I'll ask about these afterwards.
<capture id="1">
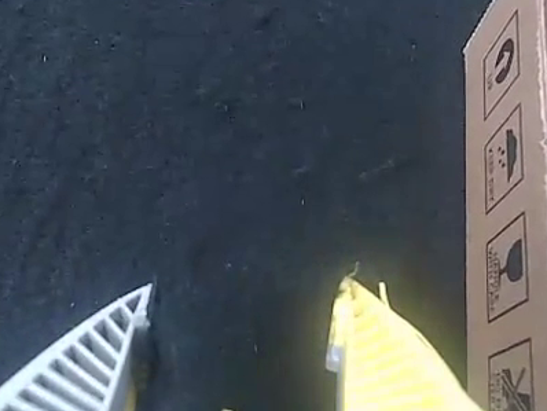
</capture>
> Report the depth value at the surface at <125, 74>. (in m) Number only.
0.234
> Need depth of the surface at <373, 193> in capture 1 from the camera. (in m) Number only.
0.212
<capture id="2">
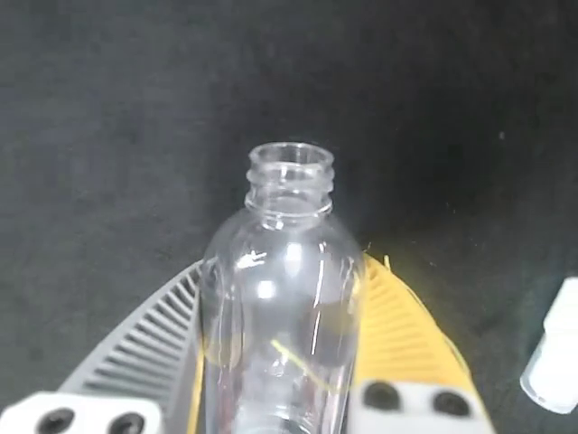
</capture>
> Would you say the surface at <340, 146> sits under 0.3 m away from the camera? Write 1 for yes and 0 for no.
1
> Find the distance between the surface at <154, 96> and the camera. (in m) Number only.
0.128
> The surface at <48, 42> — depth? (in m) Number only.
0.126
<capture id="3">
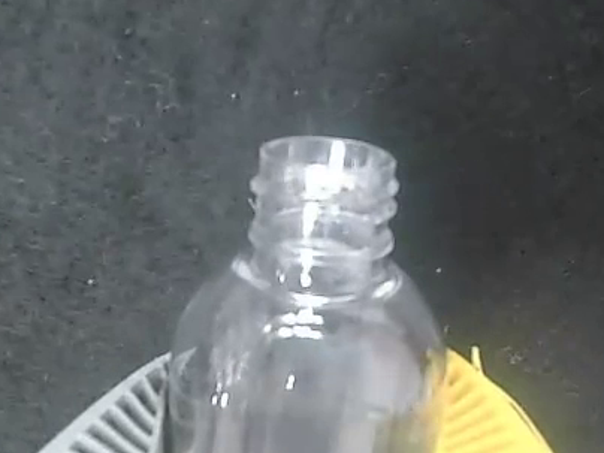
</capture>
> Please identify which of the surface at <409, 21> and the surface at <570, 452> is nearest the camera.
surface at <409, 21>
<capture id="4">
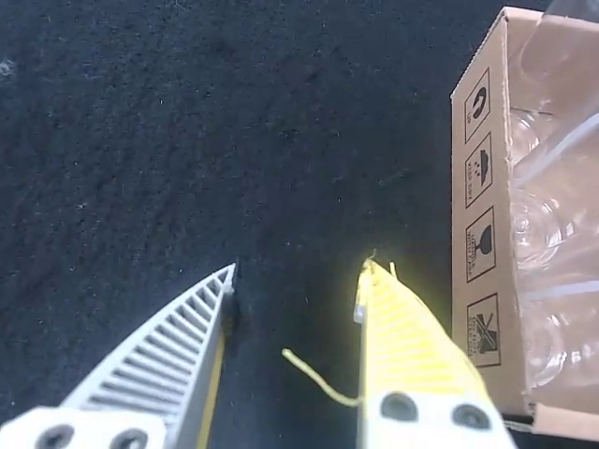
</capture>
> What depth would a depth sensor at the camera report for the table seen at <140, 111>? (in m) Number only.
0.233
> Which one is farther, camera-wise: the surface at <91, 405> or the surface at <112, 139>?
surface at <112, 139>
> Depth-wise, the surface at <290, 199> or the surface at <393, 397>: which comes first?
surface at <393, 397>
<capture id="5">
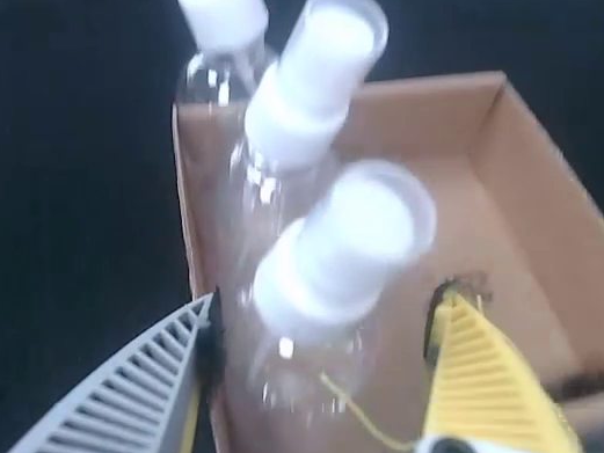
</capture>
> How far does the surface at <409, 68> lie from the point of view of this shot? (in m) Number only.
0.363
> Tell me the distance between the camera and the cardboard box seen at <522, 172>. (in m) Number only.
0.282
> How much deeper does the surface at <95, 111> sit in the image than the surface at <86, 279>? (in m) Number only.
0.072
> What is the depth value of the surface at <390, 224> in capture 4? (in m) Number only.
0.201
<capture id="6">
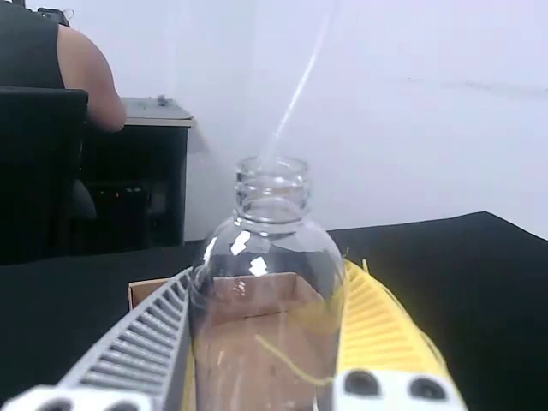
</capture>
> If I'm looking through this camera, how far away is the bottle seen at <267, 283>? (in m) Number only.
0.100
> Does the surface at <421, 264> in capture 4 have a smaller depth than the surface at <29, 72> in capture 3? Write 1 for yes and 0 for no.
0
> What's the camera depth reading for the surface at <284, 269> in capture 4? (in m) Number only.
0.191
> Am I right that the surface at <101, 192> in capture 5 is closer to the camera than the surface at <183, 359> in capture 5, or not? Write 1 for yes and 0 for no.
0
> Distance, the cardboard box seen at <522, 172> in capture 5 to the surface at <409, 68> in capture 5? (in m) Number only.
0.121
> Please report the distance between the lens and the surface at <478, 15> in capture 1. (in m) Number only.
0.254
